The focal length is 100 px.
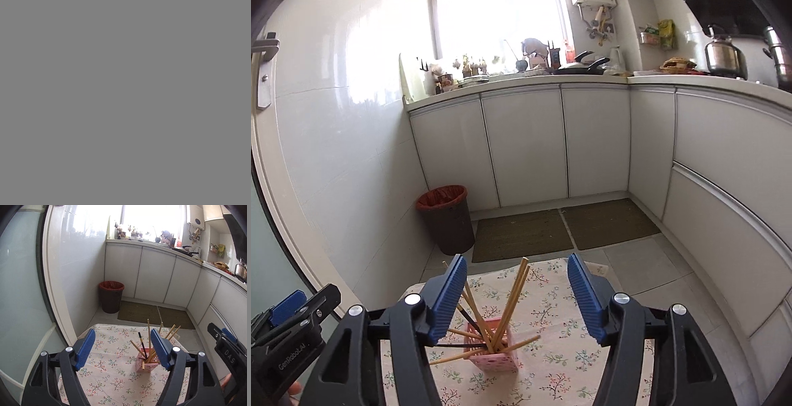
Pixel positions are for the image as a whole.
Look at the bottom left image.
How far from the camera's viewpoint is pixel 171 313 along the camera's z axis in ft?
3.857

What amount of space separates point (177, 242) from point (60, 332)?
6.165 feet

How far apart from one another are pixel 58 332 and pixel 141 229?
173.2cm

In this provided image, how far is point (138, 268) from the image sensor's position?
1.008 metres

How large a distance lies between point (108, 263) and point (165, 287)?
0.748m

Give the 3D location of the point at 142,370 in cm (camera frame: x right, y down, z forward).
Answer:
(7.8, 26.0, 32.0)

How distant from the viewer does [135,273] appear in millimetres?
1041

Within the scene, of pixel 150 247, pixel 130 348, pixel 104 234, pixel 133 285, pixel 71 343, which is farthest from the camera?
pixel 133 285

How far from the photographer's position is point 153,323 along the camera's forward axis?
994 mm

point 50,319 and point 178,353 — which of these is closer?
point 178,353

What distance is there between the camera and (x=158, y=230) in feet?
3.805

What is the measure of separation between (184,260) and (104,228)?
950 millimetres

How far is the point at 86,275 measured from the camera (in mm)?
657

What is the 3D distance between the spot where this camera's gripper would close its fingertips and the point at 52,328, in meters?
0.273

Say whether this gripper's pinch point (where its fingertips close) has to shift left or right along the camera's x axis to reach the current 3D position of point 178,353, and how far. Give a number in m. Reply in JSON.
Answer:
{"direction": "right", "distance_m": 0.049}

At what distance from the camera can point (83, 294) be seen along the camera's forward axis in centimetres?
69.4

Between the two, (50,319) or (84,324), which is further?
(84,324)

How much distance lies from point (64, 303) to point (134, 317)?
0.823 meters

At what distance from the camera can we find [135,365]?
1.183ft

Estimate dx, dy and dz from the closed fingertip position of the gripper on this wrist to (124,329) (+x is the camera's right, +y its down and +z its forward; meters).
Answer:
(0.004, 0.091, 0.388)

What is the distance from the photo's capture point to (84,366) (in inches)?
12.66

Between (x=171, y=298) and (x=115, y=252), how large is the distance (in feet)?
2.982

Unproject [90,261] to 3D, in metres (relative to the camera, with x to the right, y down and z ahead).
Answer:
(-0.262, -0.361, 0.681)

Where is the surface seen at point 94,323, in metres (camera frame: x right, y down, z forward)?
(-0.289, 0.165, 0.912)

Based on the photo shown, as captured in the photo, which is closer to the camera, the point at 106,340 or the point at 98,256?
the point at 106,340

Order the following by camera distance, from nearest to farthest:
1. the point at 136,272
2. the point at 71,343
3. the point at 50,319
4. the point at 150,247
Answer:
1. the point at 50,319
2. the point at 71,343
3. the point at 150,247
4. the point at 136,272

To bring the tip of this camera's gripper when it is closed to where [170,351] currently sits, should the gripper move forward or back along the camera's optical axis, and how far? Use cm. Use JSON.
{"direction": "back", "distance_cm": 5.8}
